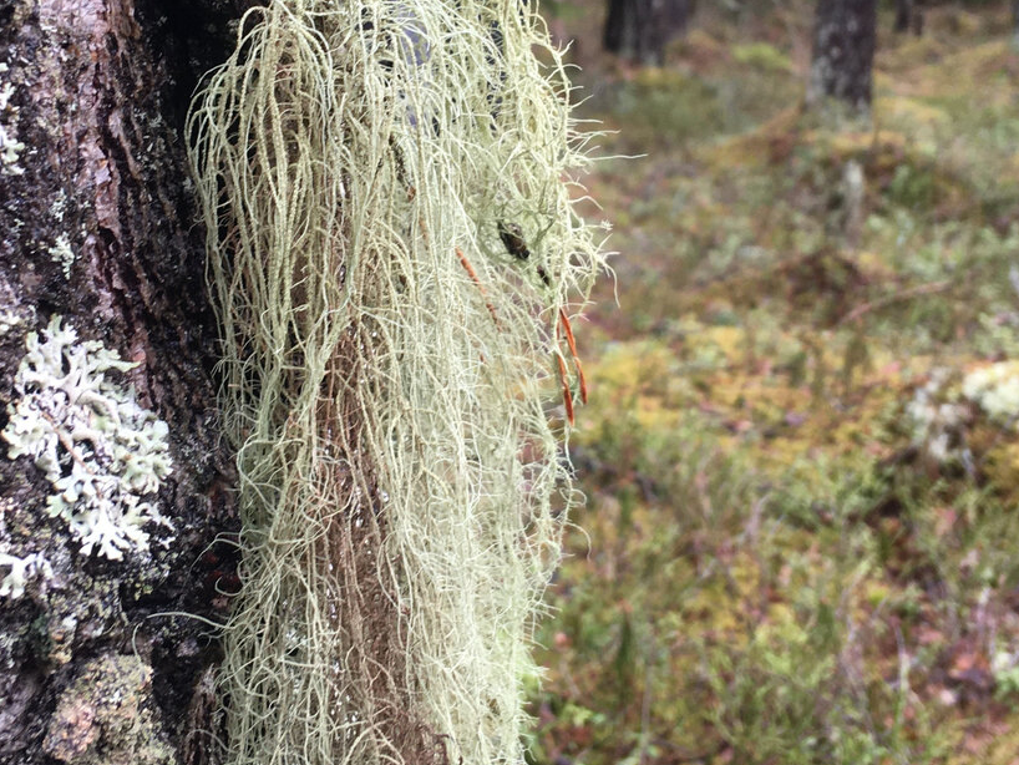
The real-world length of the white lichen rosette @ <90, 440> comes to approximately 52 mm.
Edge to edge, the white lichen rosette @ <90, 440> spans 31 mm.
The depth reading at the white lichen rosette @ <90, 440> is 259 mm.
